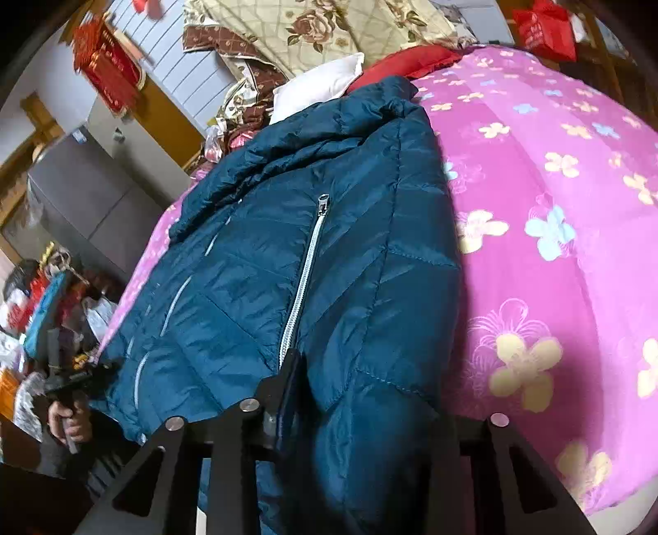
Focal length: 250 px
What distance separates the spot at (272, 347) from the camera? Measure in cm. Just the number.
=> 14.8
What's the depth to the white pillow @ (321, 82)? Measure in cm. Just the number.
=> 61.8
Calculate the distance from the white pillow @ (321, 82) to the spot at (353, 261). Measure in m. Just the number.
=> 0.812
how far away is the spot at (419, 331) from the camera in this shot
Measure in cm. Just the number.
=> 9.9
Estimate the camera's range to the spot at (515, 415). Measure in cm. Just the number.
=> 7.6
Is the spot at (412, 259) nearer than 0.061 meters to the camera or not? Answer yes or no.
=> no
